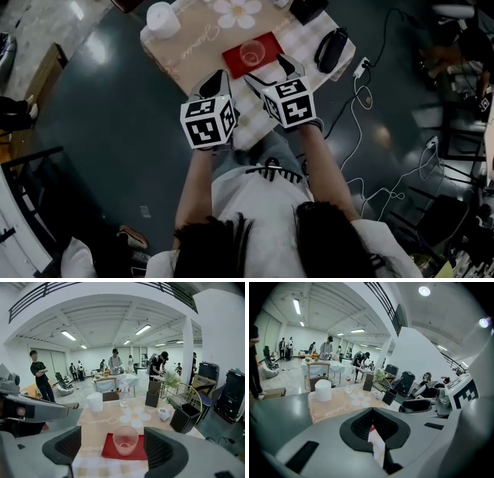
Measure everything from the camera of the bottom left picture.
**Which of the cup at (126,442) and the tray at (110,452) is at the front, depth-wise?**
the tray

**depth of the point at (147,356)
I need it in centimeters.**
~544.2 centimeters

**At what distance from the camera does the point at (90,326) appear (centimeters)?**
~243.2 centimeters

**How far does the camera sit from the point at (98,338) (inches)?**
~155.2 inches

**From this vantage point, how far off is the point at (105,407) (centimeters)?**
~47.4 centimeters

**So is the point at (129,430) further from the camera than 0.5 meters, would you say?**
no

